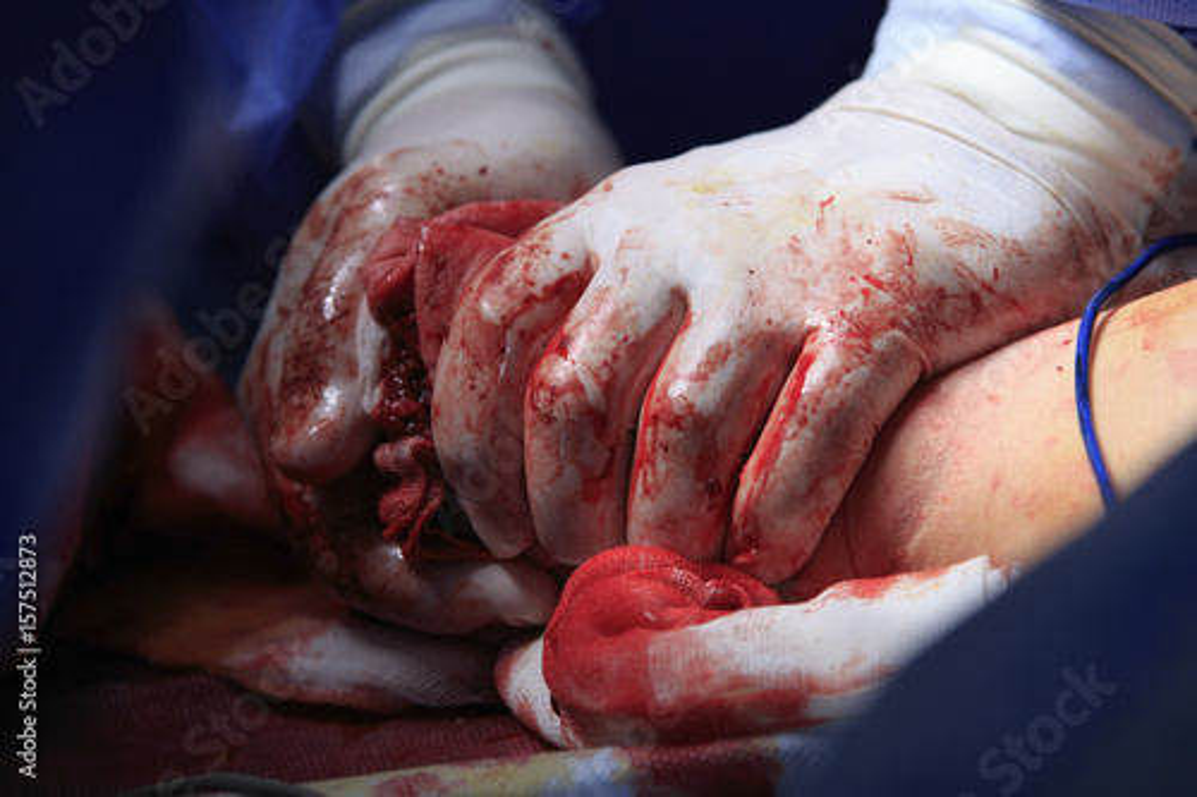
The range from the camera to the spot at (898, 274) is 14 inches.
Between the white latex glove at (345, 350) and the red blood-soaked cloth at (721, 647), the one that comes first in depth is the red blood-soaked cloth.
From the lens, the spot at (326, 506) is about 17 inches away.
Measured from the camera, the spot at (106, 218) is 18 inches away.
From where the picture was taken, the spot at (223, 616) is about 18 inches away.
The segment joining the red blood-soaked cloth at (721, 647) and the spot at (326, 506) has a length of 5 inches.
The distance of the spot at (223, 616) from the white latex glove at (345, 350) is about 3 inches.
